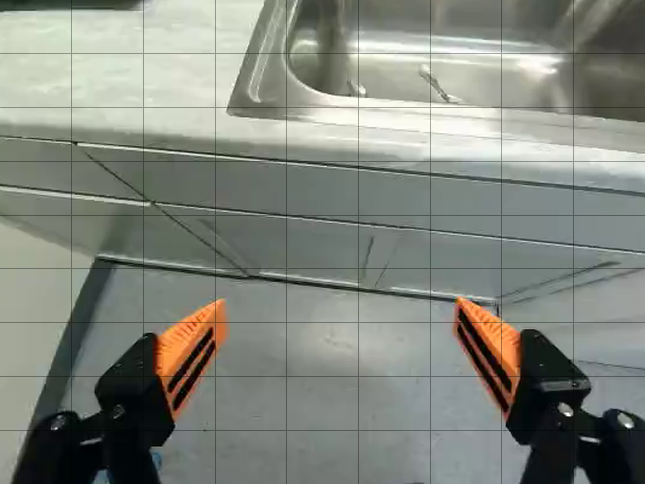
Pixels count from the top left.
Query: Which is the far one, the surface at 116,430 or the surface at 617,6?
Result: surface at 617,6
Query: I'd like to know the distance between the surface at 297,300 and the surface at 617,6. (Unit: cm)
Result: 106.7
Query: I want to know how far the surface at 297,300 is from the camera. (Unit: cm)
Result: 107.5
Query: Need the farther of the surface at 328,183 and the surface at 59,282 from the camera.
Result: surface at 59,282
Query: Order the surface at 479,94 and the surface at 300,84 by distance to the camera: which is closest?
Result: surface at 300,84
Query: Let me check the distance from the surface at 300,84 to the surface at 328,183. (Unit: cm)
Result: 11.9
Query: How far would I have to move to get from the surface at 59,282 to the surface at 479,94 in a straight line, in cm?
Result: 132.7
